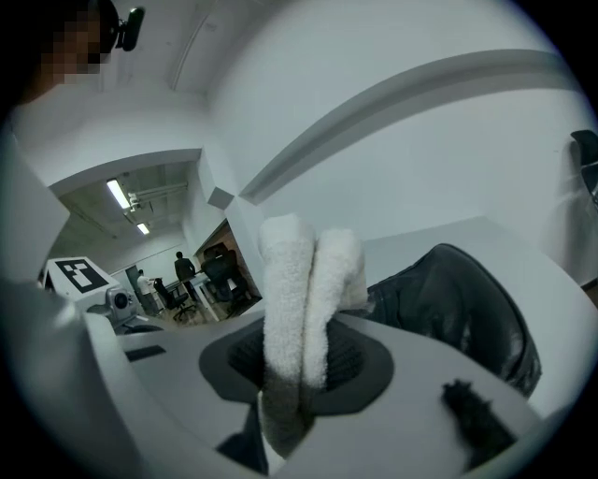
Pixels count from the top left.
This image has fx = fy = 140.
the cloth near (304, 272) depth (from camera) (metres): 0.078
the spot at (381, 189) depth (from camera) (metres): 0.686
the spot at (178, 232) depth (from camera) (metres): 4.342
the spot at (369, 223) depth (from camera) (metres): 0.794
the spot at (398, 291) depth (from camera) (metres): 0.210
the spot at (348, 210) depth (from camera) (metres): 0.852
